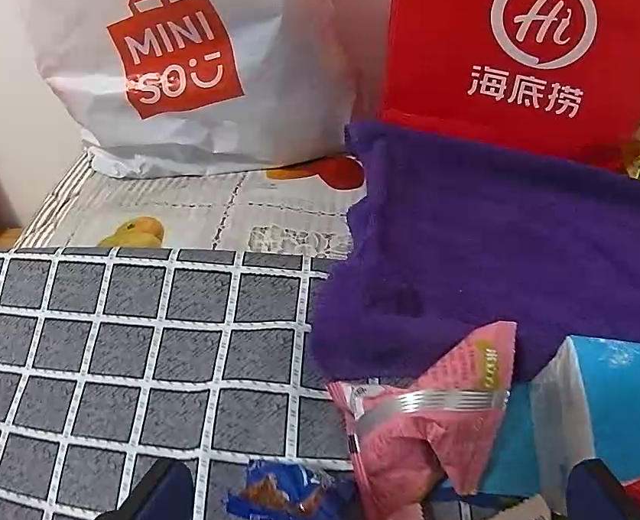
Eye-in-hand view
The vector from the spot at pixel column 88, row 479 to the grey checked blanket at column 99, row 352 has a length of 7.8 cm.
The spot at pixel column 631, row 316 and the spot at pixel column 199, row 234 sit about 31.7 cm from each other.
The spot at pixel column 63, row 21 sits 28.8 cm from the camera.
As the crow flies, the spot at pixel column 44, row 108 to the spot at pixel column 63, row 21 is 27.2 cm.
